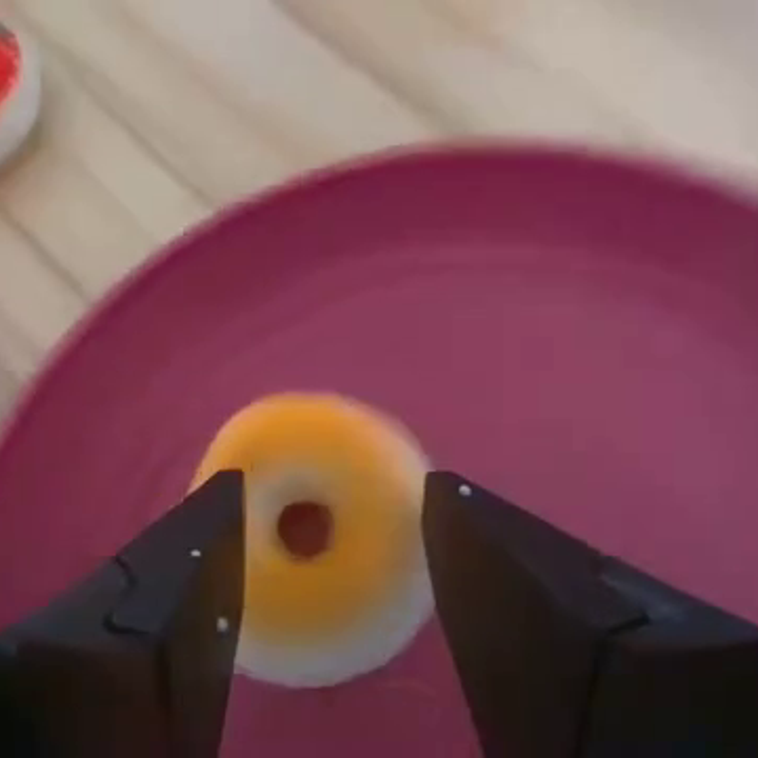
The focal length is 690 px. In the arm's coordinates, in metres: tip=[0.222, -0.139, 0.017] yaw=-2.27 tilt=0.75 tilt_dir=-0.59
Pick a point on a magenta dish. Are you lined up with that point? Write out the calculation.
Magenta dish: pixel (706, 358)
Where the gripper would land if lowered vertically: (347, 516)
Gap right in the image ≈ 0.070 m
Gap up in the image ≈ 0.029 m
Image right, in the arm's axes = (cos(yaw), sin(yaw)) = (cos(-2.27), sin(-2.27)) = (-0.644, -0.765)
Image up, in the arm's axes = (-sin(yaw), cos(yaw)) = (0.765, -0.644)
Move = gap right * image right + gap up * image up = 0.070 * (-0.644, -0.765) + 0.029 * (0.765, -0.644) = (-0.023, -0.072) m
New position = tip + move = (0.222, -0.139) + (-0.023, -0.072) = (0.199, -0.211) m
Length of the move = sqrt((-0.023)^2 + (-0.072)^2) = 0.076 m
Lined up (within 0.02 m)? 0.076 >= 0.02, so no
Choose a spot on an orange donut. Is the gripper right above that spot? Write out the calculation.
Orange donut: pixel (306, 529)
Where the gripper would land if lowered vertically: (347, 516)
Gap right in the image ≈ -0.007 m
Gap up in the image ≈ -0.002 m
Image right, in the arm's axes = (cos(yaw), sin(yaw)) = (cos(-2.27), sin(-2.27)) = (-0.644, -0.765)
Image up, in the arm's axes = (-sin(yaw), cos(yaw)) = (0.765, -0.644)
Move = gap right * image right + gap up * image up = -0.007 * (-0.644, -0.765) + (-0.002) * (0.765, -0.644) = (0.003, 0.007) m
New position = tip + move = (0.222, -0.139) + (0.003, 0.007) = (0.225, -0.132) m
Length of the move = sqrt(0.003^2 + 0.007^2) = 0.008 m
Lined up (within 0.02 m)? 0.008 < 0.02, so yes
